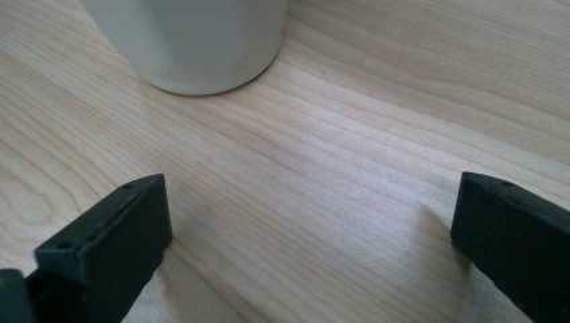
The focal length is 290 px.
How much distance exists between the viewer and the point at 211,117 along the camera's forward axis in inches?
4.61

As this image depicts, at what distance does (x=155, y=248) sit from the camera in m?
0.072

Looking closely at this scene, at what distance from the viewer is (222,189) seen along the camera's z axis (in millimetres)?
103

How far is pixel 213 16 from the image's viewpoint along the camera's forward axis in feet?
0.288

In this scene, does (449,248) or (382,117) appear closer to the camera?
(449,248)

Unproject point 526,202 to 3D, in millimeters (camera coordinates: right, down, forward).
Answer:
(52, 9, 63)

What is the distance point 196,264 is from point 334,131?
0.068m

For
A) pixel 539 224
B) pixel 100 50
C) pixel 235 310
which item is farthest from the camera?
pixel 100 50

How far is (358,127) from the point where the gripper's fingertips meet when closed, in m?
0.029

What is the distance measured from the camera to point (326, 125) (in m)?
0.115

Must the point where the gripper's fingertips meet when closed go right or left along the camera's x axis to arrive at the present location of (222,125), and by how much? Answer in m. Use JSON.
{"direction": "left", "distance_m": 0.033}

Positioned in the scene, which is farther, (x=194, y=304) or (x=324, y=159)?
(x=324, y=159)

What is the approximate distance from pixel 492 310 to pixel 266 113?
0.325 ft

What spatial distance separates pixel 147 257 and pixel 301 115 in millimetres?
75

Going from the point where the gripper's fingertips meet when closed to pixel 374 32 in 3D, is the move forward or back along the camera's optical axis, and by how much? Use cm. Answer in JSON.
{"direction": "forward", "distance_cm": 2.7}

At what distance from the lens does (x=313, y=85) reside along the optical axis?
12.5 cm

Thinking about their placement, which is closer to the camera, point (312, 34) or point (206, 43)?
point (206, 43)

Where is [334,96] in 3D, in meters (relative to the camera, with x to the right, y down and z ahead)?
(0.021, -0.027, 0.122)

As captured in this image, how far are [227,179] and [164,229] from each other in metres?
0.032

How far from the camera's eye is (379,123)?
116 mm

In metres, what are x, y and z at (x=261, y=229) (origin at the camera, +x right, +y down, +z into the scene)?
(-0.008, 0.023, 0.097)

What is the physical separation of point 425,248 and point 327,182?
3.8cm

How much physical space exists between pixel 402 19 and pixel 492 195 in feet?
0.359

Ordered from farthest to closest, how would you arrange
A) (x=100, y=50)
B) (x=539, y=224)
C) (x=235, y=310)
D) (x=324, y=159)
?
(x=100, y=50), (x=324, y=159), (x=235, y=310), (x=539, y=224)

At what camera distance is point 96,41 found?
0.137 meters

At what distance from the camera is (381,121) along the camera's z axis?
116 millimetres

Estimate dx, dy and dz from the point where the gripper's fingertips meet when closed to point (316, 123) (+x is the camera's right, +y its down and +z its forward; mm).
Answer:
(4, -22, 4)
